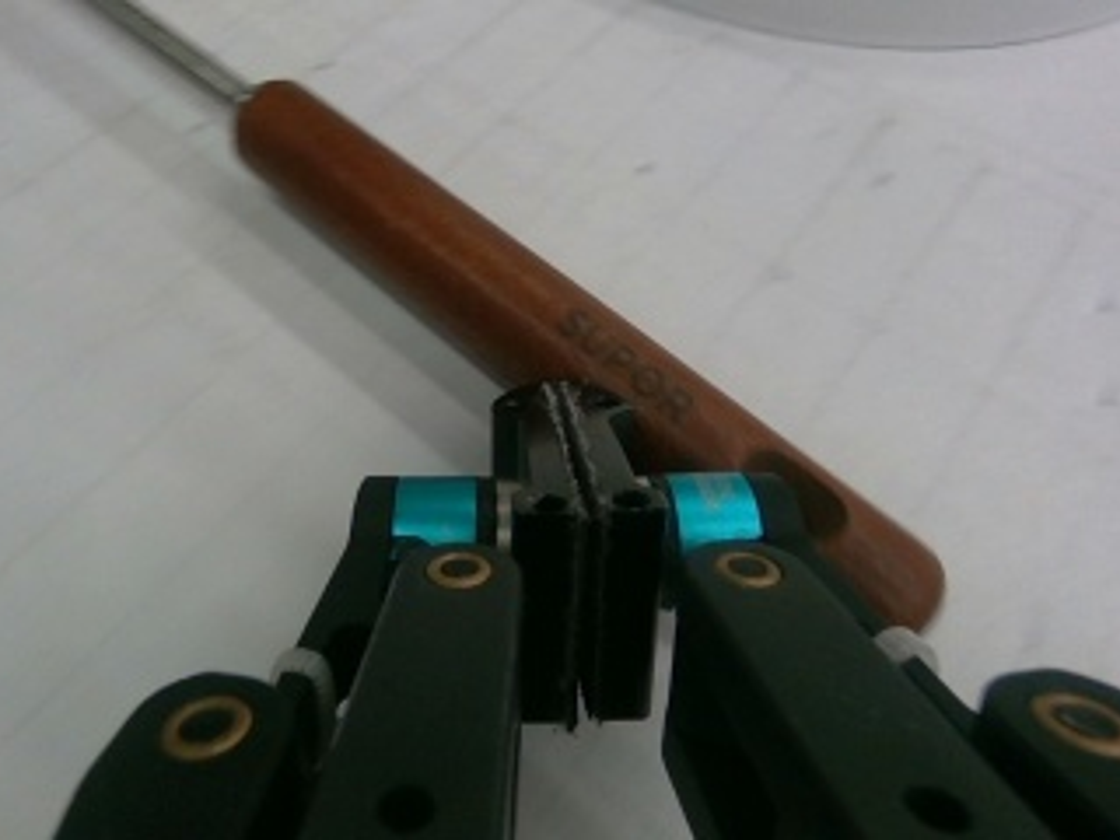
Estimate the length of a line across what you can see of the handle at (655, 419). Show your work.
True size ≈ 12.9 cm
Edges: (238, 115), (931, 621)
Size in the image = √((931 - 238)² + (621 - 115)²) = 858 px
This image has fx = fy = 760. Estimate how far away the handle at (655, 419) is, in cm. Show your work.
Depth = focal length × true size / size in the image = 760 × 12.9 / 858 = 11.4 cm
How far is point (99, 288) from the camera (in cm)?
13.1
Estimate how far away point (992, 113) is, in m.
0.152
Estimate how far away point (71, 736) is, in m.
0.098
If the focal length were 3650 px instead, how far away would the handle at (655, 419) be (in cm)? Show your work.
Depth = focal length × true size / size in the image = 3650 × 12.9 / 858 = 54.9 cm
